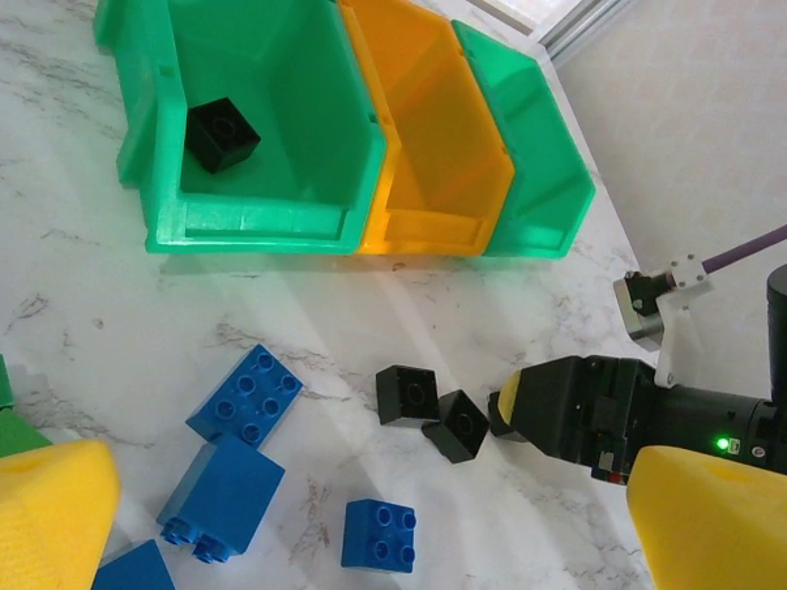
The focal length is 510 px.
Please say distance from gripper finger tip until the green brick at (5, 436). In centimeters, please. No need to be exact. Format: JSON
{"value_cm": 14}
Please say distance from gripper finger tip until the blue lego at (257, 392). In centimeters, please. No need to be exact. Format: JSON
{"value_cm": 16}
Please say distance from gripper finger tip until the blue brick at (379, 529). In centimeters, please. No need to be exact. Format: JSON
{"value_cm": 18}
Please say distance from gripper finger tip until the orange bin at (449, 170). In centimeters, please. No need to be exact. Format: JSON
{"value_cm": 33}
